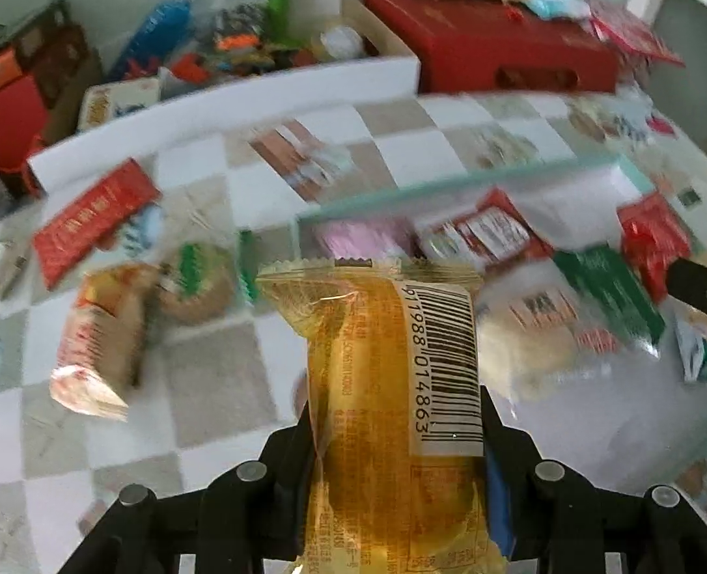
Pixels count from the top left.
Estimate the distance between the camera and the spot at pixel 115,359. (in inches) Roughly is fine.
8 in
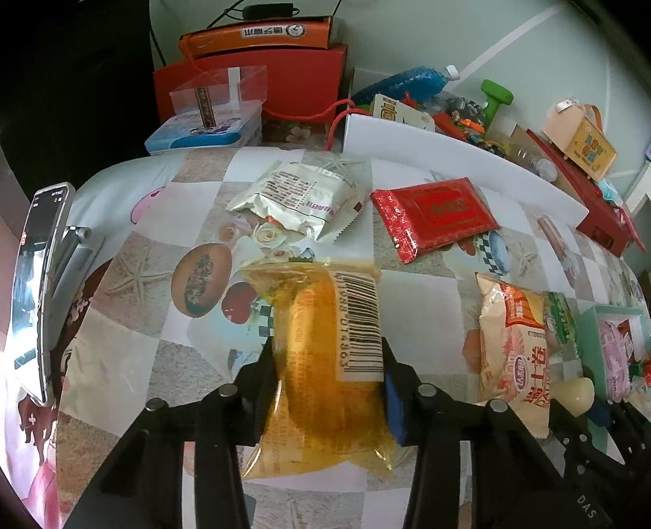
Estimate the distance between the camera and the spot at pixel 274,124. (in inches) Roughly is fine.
12 in
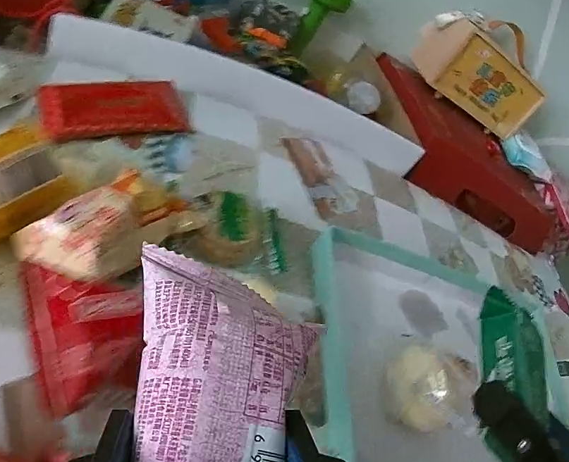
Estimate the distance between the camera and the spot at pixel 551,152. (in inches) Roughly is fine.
33 in
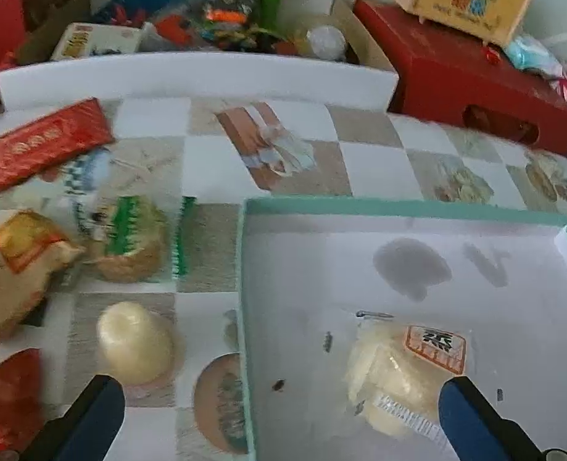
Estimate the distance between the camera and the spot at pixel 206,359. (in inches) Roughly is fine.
7 in
